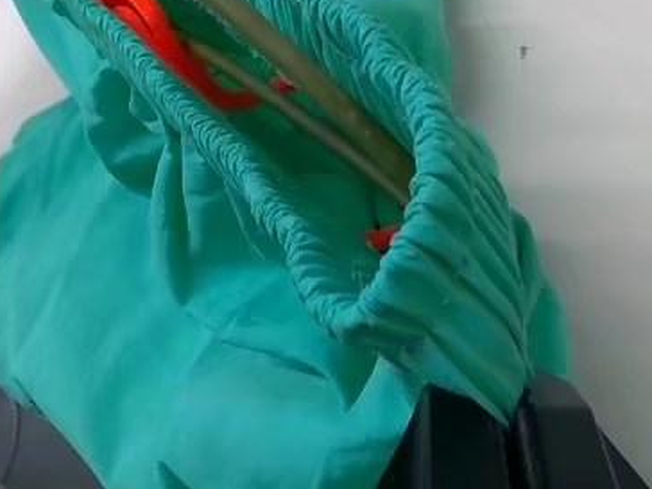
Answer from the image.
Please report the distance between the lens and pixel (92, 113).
Roughly 26.6 cm.
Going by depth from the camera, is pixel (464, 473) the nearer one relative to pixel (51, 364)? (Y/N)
Y
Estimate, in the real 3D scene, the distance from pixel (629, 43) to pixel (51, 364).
Estimated: 20.3 cm.
